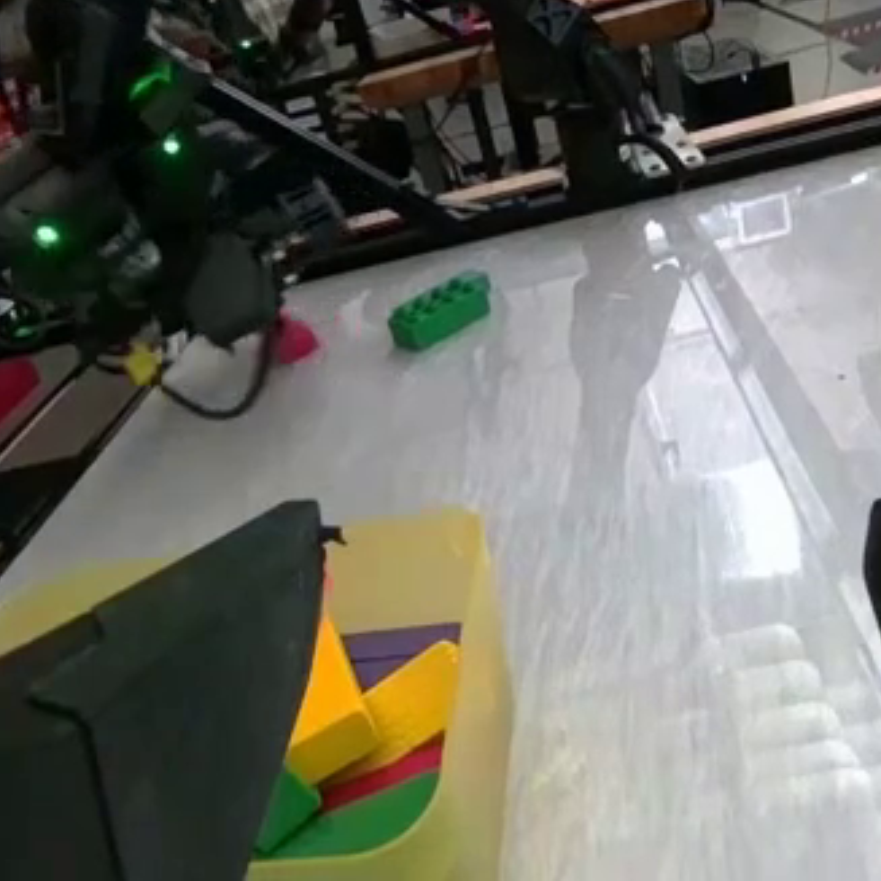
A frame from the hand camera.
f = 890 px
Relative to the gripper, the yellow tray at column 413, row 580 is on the left.
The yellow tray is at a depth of three hundred six millimetres.
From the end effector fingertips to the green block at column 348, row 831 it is one hundred sixty-six millimetres.
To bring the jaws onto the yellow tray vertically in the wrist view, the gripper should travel one hundred eleven millimetres down.
